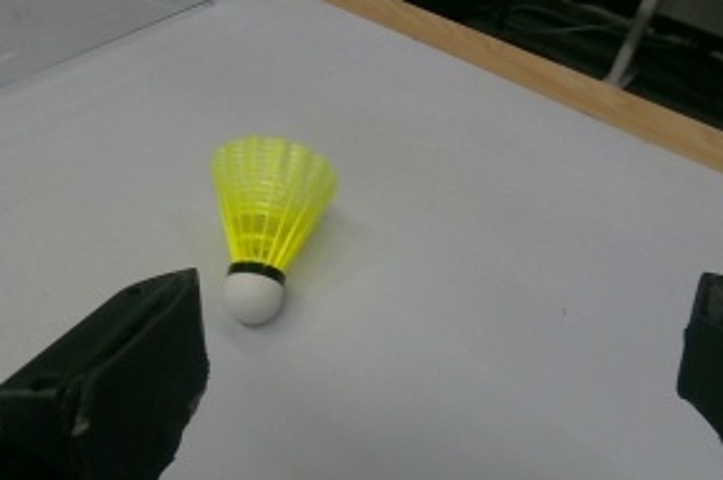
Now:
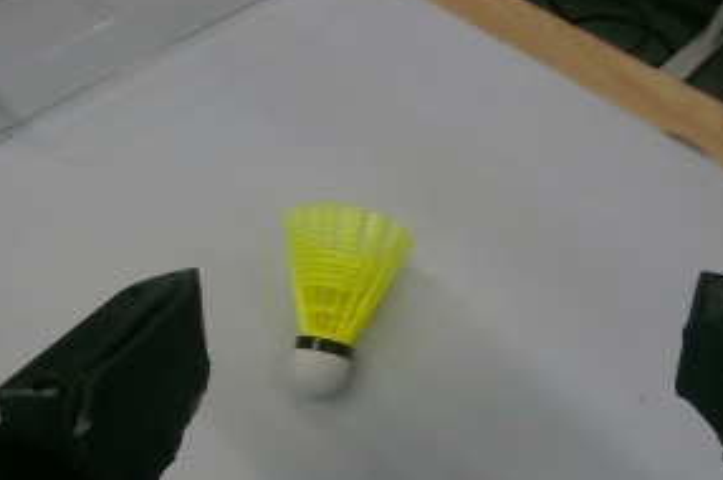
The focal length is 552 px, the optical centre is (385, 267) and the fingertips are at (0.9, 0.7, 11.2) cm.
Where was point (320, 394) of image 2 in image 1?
[255, 316]
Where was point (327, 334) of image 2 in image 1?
[258, 259]
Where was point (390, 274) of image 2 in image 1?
[316, 206]
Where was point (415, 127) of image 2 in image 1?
[338, 105]
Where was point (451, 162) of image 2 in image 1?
[373, 131]
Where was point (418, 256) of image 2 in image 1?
[344, 205]
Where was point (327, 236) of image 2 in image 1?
[252, 166]
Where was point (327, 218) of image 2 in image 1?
[251, 150]
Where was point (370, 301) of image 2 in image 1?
[299, 230]
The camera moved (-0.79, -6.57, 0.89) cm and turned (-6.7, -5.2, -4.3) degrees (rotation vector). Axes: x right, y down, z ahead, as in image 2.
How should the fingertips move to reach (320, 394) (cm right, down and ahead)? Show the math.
In image 1: (255, 316)
Lens distortion: small
Without the rotation = (255, 316) rotated by (6.7, 5.2, 4.3) degrees = (306, 243)
Disparity in y = 243 − 394 = -151 px
Pixels from centre = 243 − 267 = -24 px
Depth = (focal length × move down − pixels from centre × move ahead) ÷ disparity = (552 × (-6.57) − (-24) × 0.89) ÷ (-151) = (-3626.64 − (-21.36)) ÷ (-151) = -3605.28 ÷ (-151) = 23.9 cm
Right of the camera = (x − centre x) × depth ÷ focal length = (320 − 385) × 23.9 ÷ 552 = -2.8 cm
Down from the camera = (y − centre y) × depth ÷ focal length = (394 − 267) × 23.9 ÷ 552 = 5.5 cm
Offset = (right, down, depth) − fingertips = (-2.8, 5.5, 23.9) − (0.9, 0.7, 11.2) = (-3.7, 4.8, 12.7) cm
Between the fingers? no
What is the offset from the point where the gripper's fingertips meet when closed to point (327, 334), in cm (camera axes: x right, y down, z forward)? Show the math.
In image 1: (258, 259)
Lens distortion: small
Without the rotation = (258, 259) rotated by (6.7, 5.2, 4.3) degrees = (312, 187)
Disparity in y = 187 − 334 = -147 px
Pixels from centre = 187 − 267 = -80 px
Depth = (focal length × move down − pixels from centre × move ahead) ÷ disparity = (552 × (-6.57) − (-80) × 0.89) ÷ (-147) = (-3626.64 − (-71.2)) ÷ (-147) = -3555.44 ÷ (-147) = 24.2 cm
Right of the camera = (x − centre x) × depth ÷ focal length = (327 − 385) × 24.2 ÷ 552 = -2.5 cm
Down from the camera = (y − centre y) × depth ÷ focal length = (334 − 267) × 24.2 ÷ 552 = 2.9 cm
Offset = (right, down, depth) − fingertips = (-2.5, 2.9, 24.2) − (0.9, 0.7, 11.2) = (-3.4, 2.2, 13.0) cm
Between the fingers? no
